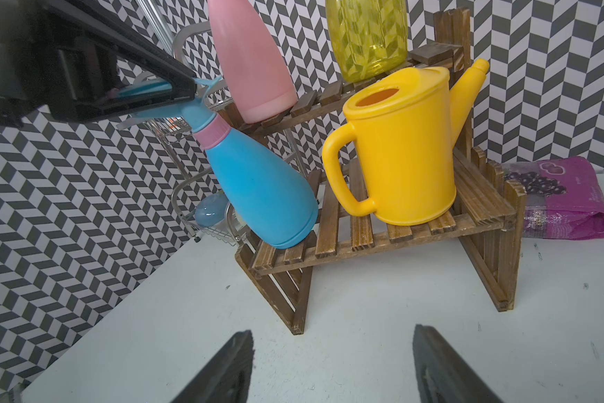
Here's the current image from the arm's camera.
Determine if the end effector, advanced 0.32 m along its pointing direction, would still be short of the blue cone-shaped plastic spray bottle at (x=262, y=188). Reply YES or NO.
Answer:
NO
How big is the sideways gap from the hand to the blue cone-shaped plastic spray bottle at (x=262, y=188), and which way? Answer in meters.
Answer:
0.059 to the left
